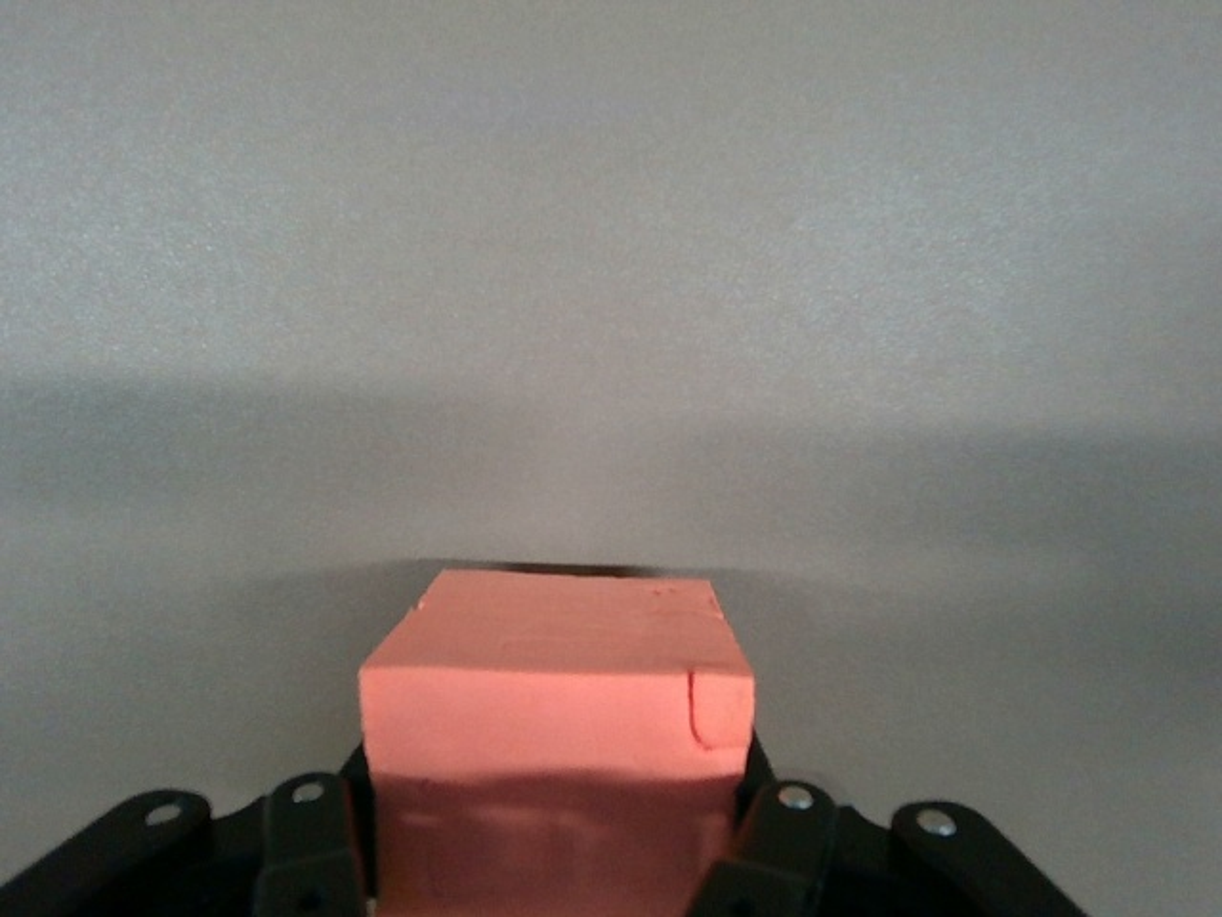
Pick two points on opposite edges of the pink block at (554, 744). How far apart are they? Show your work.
Physical span: about 6.0 cm
Edge pixels: (365, 744), (747, 744)
Span in the image = 747 - 365 = 382 px
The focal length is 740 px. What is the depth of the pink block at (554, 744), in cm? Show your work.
Distance from the camera = focal length * physical span / span in the image = 740 * 6.0 / 382 = 11.6 cm
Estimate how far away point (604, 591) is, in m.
0.161
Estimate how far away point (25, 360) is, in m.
0.177
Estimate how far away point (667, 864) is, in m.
0.118
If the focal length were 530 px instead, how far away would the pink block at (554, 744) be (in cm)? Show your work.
Distance from the camera = focal length * physical span / span in the image = 530 * 6.0 / 382 = 8.3 cm
